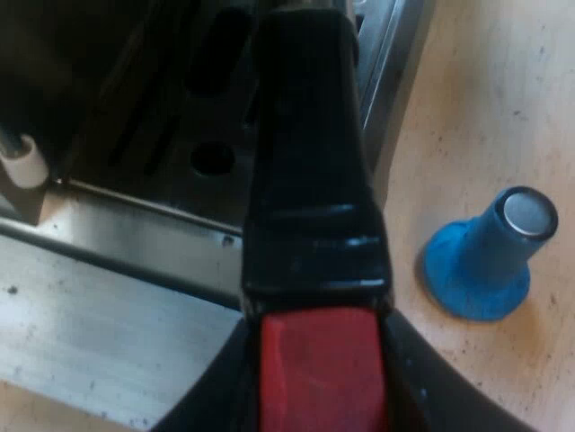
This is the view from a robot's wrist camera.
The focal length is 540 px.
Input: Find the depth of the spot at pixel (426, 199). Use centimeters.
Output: 29.1 cm
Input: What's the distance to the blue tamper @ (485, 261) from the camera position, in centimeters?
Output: 23.0 cm
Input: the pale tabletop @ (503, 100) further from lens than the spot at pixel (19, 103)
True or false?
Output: true
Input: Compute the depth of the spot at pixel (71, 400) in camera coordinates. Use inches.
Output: 7.7 in
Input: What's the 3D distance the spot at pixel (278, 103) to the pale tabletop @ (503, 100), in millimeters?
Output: 245 mm
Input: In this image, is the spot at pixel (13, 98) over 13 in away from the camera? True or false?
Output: false
